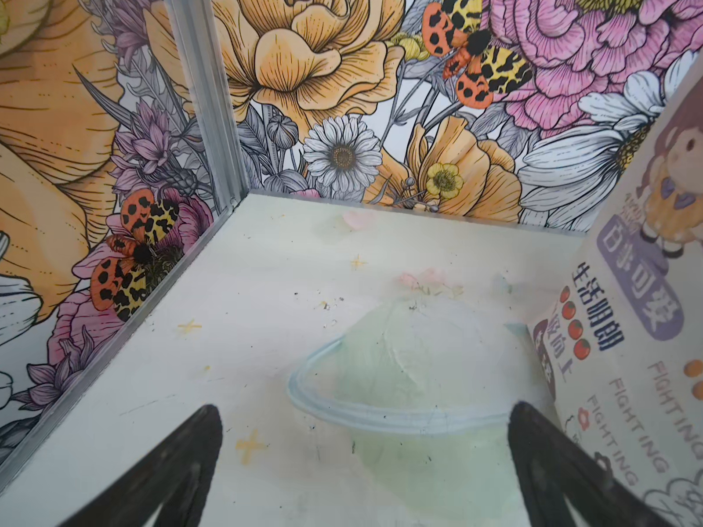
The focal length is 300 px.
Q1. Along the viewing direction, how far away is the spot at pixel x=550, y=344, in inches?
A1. 9.3in.

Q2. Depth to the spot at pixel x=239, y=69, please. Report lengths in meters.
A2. 0.425m.

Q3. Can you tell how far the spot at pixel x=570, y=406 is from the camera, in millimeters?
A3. The spot at pixel x=570, y=406 sits about 207mm away.

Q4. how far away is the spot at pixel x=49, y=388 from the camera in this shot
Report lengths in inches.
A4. Depth: 11.7in.

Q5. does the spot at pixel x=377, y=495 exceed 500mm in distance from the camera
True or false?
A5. False.

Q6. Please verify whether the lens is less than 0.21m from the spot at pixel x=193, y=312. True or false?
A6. False.

